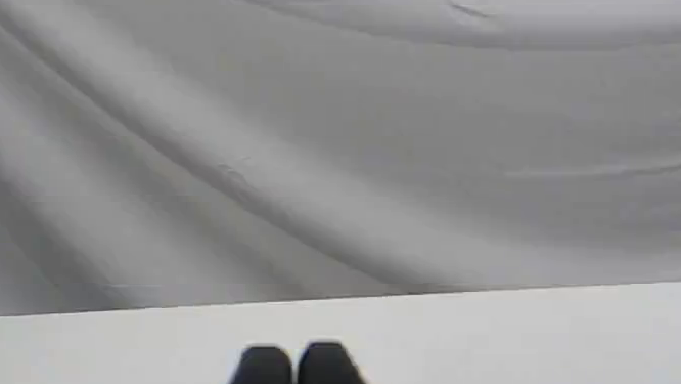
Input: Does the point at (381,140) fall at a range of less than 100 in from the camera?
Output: yep
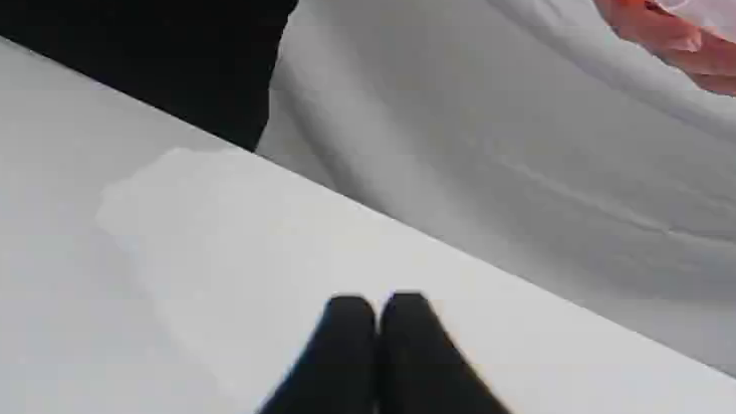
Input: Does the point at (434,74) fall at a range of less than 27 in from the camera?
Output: nope
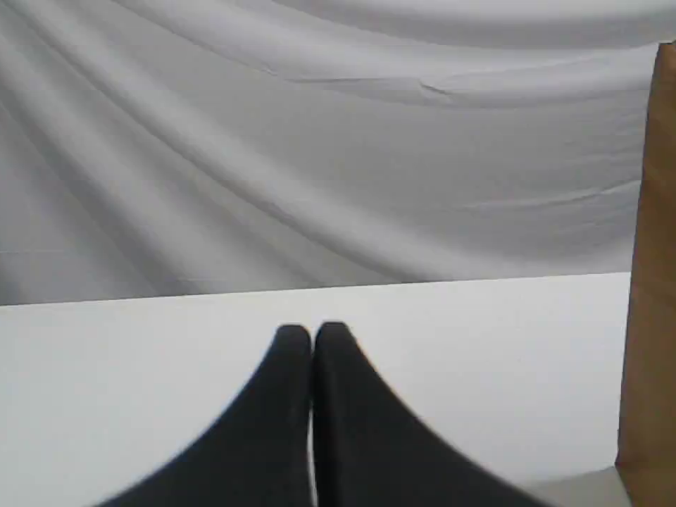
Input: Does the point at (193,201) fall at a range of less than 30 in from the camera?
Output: nope
